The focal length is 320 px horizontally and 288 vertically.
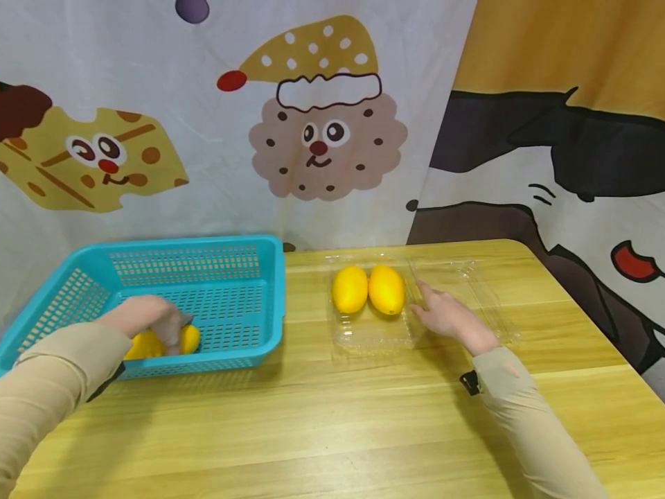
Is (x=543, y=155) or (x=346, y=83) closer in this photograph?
(x=346, y=83)

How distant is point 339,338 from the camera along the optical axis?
1.773ft

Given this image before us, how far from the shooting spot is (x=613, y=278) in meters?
0.552

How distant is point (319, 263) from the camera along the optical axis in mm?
686

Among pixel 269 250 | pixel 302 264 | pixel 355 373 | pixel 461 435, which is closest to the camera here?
pixel 461 435

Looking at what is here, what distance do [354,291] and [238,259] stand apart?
22.7 centimetres

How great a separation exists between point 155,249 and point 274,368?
31.0 cm

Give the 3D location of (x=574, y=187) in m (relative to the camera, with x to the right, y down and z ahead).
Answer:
(0.444, -0.126, 0.581)

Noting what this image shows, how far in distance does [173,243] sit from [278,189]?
0.212 m

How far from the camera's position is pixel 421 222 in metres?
0.696

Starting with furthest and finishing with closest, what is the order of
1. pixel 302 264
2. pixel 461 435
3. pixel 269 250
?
pixel 302 264 → pixel 269 250 → pixel 461 435

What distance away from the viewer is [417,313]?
50.3 cm

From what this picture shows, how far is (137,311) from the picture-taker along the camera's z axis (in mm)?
377

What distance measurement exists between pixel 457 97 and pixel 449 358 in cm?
45.5

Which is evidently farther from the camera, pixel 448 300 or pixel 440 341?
pixel 440 341

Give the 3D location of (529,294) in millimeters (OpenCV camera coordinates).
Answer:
(386, 99, 623)

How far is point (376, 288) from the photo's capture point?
577mm

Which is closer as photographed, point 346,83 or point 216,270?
point 346,83

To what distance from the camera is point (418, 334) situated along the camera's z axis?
55.0 cm

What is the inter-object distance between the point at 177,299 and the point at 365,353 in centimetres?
35.9

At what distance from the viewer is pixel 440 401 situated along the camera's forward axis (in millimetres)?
464

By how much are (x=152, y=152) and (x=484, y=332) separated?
1.855 ft

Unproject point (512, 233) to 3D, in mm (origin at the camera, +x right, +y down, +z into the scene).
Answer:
(414, -40, 732)
